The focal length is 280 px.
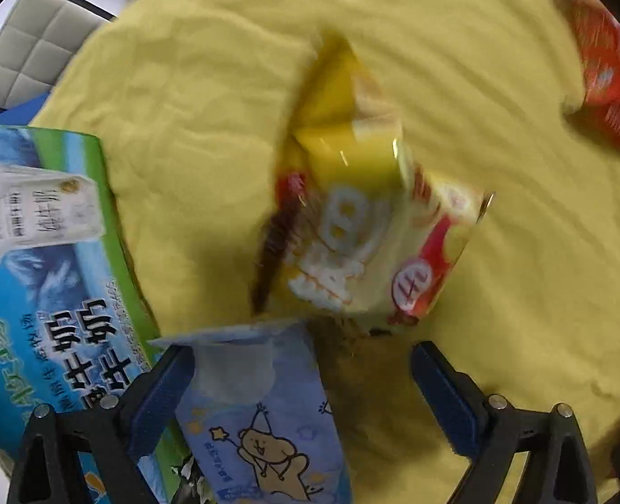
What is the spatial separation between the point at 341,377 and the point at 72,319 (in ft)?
0.358

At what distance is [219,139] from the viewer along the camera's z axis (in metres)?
0.090

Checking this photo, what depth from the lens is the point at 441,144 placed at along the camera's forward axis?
3.01 inches

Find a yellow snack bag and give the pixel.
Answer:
(367, 228)

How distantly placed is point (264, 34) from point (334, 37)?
0.088 feet

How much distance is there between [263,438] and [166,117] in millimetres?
139

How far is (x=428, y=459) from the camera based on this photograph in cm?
8.8

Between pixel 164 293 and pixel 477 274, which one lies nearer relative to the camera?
pixel 477 274

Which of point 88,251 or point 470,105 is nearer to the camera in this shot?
point 470,105

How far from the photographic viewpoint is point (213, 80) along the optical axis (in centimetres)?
8.8

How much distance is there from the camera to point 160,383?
0.073 meters

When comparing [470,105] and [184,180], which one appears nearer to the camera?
[470,105]

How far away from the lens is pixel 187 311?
0.102 m

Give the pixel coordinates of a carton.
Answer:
[43,282]

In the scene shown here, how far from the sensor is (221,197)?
0.093m

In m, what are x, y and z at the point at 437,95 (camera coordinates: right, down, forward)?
(0.043, -0.052, 0.074)

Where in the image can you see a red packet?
(610, 88)

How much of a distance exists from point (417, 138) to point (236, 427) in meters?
0.129

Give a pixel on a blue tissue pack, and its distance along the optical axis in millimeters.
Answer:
(273, 431), 94 millimeters

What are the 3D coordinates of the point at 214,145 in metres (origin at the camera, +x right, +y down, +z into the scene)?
(-0.034, -0.039, 0.091)

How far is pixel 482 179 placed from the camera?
75 millimetres
